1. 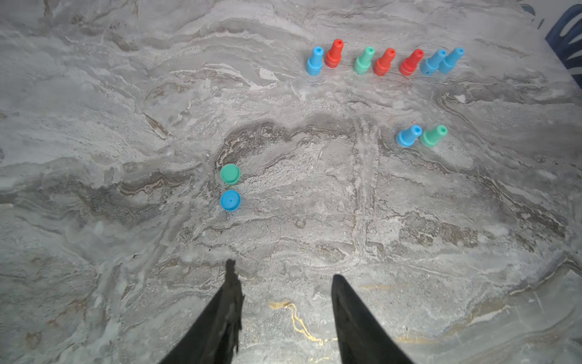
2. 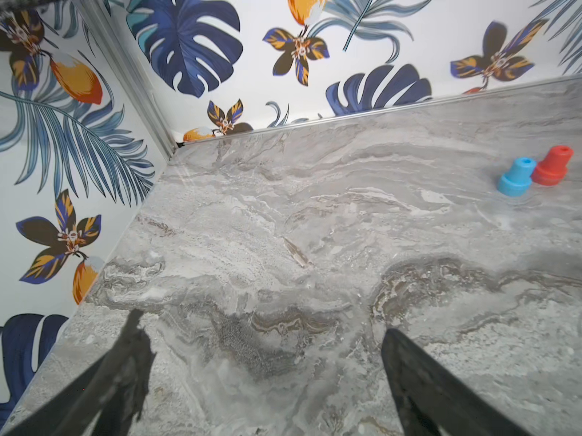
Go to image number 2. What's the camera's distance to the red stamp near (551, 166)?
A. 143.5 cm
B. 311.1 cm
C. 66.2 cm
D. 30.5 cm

D

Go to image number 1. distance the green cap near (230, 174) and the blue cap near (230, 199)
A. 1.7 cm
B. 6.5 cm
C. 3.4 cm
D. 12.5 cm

C

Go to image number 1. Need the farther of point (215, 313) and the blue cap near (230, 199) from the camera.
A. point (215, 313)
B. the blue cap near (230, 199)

B

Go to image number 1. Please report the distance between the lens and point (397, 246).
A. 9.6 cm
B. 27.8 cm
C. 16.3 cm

B

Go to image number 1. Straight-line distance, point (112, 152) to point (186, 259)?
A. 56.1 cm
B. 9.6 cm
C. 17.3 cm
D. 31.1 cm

C

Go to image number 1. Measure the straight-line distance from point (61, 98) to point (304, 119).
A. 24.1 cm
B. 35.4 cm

B

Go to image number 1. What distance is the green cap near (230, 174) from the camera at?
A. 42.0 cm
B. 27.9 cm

B

